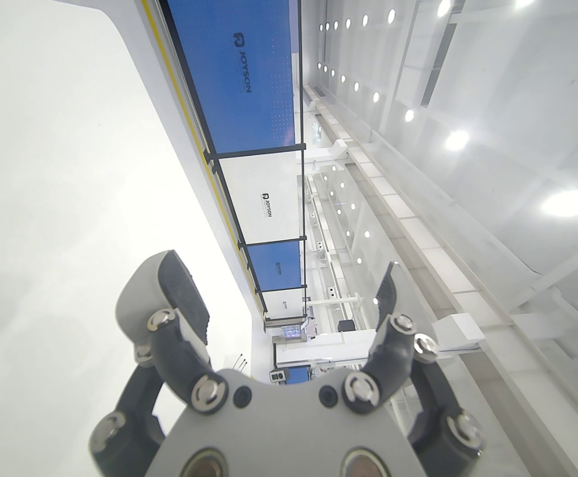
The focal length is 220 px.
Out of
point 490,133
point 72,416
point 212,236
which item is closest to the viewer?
point 72,416

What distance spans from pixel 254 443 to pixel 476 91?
4.84 metres

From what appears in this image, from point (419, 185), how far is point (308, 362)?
455.1 centimetres

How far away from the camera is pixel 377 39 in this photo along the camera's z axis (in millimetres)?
4731

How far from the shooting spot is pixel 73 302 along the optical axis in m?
0.19

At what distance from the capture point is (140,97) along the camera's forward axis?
320 millimetres

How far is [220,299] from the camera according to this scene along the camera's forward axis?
1.959 ft

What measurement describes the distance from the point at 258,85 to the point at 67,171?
207.2cm

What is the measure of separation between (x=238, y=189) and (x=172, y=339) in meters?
2.48

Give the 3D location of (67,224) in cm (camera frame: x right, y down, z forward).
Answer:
(-21.2, -2.7, 19.4)

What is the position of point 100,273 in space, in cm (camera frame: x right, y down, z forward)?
(-20.7, 2.4, 22.4)

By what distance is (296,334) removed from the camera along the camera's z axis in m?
4.75

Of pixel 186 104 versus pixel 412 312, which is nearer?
pixel 412 312

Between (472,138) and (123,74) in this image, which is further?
(472,138)

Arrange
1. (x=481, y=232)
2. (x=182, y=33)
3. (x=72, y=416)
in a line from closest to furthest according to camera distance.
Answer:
(x=72, y=416) < (x=182, y=33) < (x=481, y=232)

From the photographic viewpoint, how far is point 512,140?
2.68 m

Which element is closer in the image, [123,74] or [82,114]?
[82,114]

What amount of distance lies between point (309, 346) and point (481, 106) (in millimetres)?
5221

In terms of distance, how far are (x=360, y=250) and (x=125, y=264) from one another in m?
6.09

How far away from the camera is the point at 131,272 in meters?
0.27

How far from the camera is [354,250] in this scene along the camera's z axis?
6014 mm

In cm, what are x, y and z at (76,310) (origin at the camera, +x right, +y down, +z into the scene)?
(-20.3, 5.6, 19.4)

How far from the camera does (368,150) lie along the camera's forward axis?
572.1 centimetres
